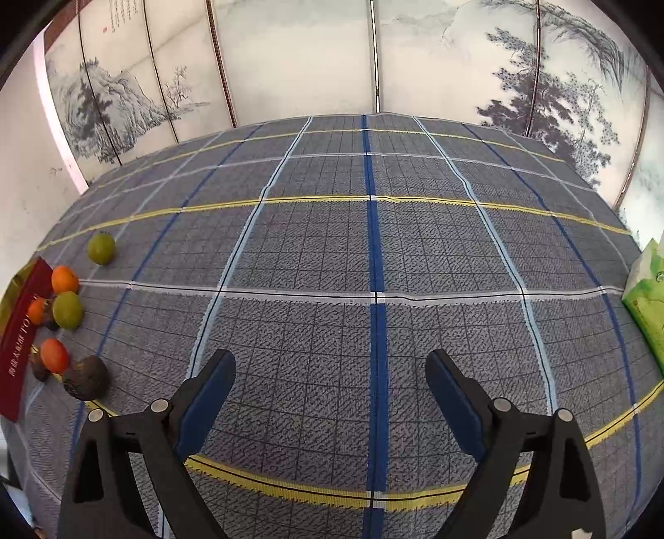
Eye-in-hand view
The camera sees the grey-blue plaid cloth at (x=373, y=257) at a depth of 171 millimeters.
Of point (x=508, y=99) and point (x=484, y=366), the one farther from the camera is point (x=508, y=99).
Going straight from point (x=181, y=121) to point (x=508, y=99) covers 1253 millimeters.
The grey-blue plaid cloth at (x=373, y=257) and point (x=484, y=366) are 100 millimeters apart.
The distance between the lens and point (x=264, y=186) is 255 millimeters.
